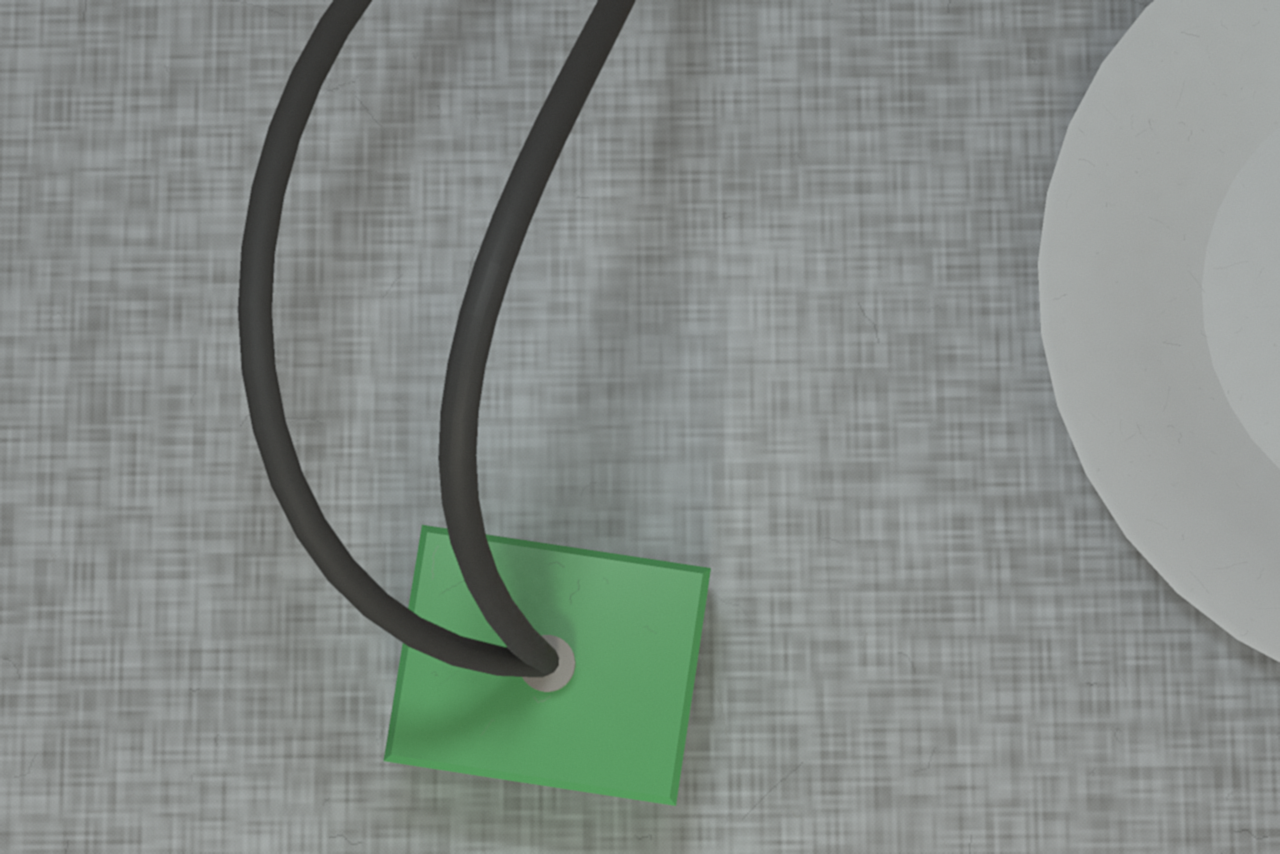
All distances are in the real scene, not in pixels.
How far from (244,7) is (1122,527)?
29.8 cm

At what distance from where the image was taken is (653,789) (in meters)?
0.658

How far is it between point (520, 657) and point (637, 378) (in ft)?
0.409

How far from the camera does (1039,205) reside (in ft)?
2.414

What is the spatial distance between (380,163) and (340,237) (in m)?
0.025

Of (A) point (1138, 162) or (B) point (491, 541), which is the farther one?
(A) point (1138, 162)

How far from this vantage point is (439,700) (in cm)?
66.2

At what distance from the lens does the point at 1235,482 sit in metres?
0.716

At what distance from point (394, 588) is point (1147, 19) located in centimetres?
27.0

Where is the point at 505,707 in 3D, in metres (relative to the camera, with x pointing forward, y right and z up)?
(0.661, -0.035, -0.074)

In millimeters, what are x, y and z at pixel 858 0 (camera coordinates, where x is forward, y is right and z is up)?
(744, 65, 126)

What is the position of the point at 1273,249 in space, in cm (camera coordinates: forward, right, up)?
(72.9, 18.4, 5.1)

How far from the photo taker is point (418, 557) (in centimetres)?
66.8

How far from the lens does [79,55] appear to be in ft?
2.444

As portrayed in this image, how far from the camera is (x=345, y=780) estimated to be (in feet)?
2.349

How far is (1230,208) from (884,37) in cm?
11.3

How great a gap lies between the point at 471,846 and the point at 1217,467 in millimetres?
238

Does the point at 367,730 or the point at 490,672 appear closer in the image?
the point at 490,672

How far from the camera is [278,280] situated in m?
0.735

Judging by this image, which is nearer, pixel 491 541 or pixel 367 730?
pixel 491 541

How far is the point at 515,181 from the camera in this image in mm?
520
